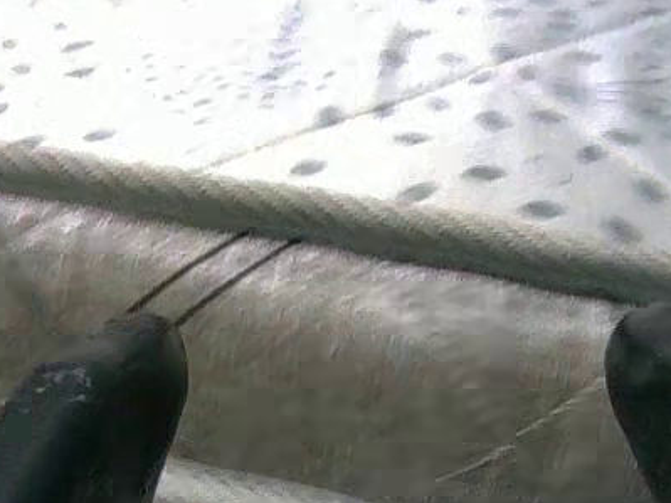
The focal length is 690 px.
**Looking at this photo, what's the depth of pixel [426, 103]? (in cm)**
roughly 16.1 cm

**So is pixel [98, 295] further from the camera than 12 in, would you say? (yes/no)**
no

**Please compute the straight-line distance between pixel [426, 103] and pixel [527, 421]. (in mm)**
roughly 76 mm

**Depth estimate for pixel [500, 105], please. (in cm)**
roughly 16.2 cm

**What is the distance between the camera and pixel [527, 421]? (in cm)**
roughly 12.9 cm

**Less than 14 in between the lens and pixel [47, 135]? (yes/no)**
yes

